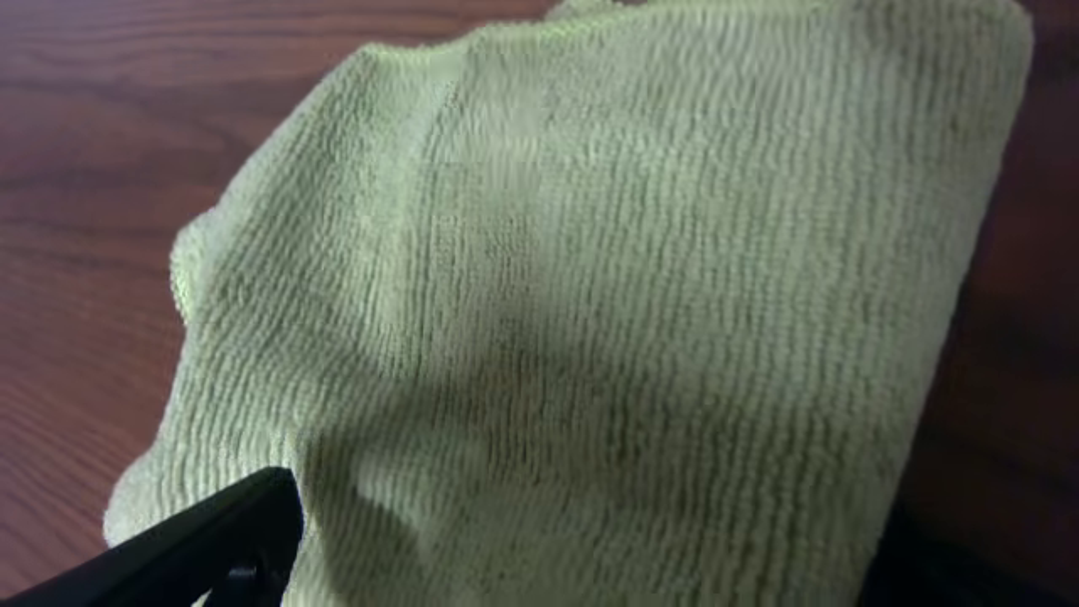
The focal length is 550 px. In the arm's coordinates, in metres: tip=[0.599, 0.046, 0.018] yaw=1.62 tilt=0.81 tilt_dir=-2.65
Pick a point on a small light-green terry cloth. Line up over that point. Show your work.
Small light-green terry cloth: pixel (496, 268)
Going straight down, the gripper lands at: (542, 497)
Offset right in the image ≈ -0.010 m
Offset up in the image ≈ 0.043 m
Image right, in the arm's axes = (cos(yaw), sin(yaw)) = (cos(1.62), sin(1.62)) = (-0.049, 0.999)
Image up, in the arm's axes = (-sin(yaw), cos(yaw)) = (-0.999, -0.049)
Move = offset right × image right + offset up × image up = -0.010 × (-0.049, 0.999) + 0.043 × (-0.999, -0.049) = (-0.042, -0.012) m
New position = tip + move = (0.599, 0.046) + (-0.042, -0.012) = (0.557, 0.034) m
Length of the move = √((-0.042)² + (-0.012)²) = 0.044 m
Lined up already (within 0.02 m)? 0.044 ≥ 0.02, so no
